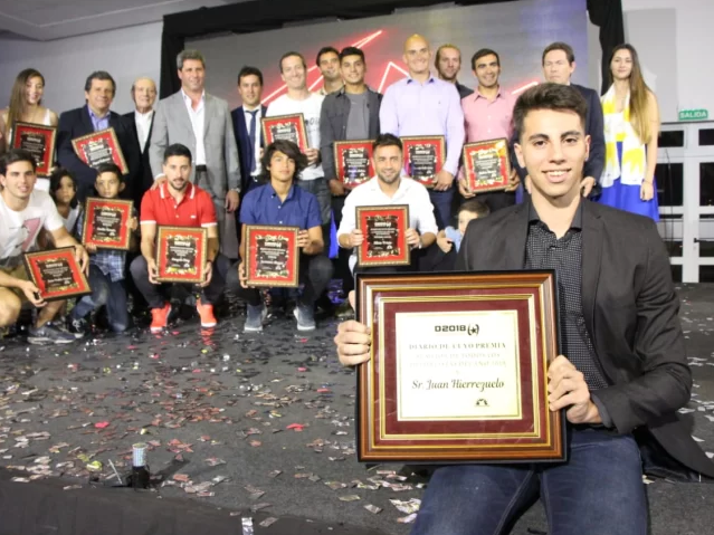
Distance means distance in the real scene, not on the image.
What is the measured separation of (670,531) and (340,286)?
5.50 m

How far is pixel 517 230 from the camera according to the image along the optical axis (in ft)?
6.16

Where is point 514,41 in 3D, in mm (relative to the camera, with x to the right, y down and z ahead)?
(1693, -2427, 7630)

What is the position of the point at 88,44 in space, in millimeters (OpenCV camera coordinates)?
(-4041, -3368, 10536)

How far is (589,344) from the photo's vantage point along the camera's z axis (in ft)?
5.97

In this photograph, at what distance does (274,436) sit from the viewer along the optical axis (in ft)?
8.98

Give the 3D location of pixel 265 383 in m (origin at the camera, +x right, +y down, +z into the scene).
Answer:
(-0.46, 0.58, 3.54)

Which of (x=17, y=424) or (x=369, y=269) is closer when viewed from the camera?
(x=17, y=424)

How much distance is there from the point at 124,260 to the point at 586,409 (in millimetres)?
4330

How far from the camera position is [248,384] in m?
3.52

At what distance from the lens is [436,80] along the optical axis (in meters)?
5.37

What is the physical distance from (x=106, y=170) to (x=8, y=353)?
159 centimetres

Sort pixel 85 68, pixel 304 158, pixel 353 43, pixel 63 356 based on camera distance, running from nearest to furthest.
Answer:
pixel 63 356
pixel 304 158
pixel 353 43
pixel 85 68

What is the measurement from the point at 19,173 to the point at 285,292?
2165 millimetres

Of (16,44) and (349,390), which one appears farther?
(16,44)

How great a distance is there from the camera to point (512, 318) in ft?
5.38

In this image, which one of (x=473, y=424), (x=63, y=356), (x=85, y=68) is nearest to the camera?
(x=473, y=424)

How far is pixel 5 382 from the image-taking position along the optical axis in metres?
3.70

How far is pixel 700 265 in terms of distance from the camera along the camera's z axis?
836 cm

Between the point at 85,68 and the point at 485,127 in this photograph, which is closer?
the point at 485,127

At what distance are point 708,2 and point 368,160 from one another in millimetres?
4866

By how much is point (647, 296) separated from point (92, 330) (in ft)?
13.9

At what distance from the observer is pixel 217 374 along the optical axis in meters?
3.74
